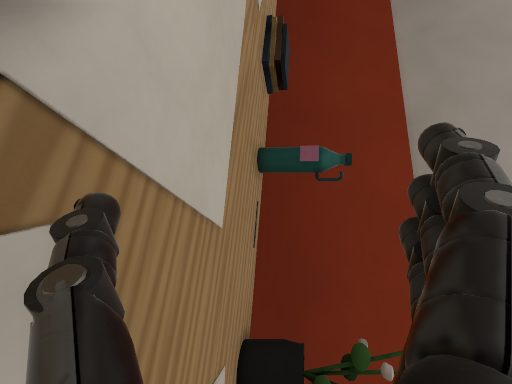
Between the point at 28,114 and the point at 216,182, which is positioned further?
the point at 216,182

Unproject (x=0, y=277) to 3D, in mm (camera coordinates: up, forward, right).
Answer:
(-46, 158, -138)

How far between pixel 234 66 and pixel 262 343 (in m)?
0.64

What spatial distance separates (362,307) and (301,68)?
1326 millimetres

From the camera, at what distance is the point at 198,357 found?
1.462ft

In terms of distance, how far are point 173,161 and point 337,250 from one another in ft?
3.60

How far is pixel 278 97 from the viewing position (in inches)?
66.22

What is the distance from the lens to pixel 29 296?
0.269 feet

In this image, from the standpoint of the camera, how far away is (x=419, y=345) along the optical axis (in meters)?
0.04

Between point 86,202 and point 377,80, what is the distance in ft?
5.80

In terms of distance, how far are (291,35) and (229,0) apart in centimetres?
144.3

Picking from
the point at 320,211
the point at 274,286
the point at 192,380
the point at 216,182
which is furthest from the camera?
the point at 320,211

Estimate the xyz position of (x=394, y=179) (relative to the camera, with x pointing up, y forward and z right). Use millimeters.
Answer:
(59, 1380, 651)

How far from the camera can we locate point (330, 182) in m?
1.43

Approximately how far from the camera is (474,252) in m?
0.06

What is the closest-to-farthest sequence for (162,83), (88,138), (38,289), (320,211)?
(38,289)
(88,138)
(162,83)
(320,211)

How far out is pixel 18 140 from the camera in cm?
17.0

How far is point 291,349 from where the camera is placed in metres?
0.69

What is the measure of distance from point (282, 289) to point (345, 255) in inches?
12.34

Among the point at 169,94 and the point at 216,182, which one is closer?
the point at 169,94

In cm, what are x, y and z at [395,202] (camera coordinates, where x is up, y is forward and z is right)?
(-4.8, 133.8, 63.6)

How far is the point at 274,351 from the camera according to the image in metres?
0.69

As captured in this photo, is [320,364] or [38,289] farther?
[320,364]
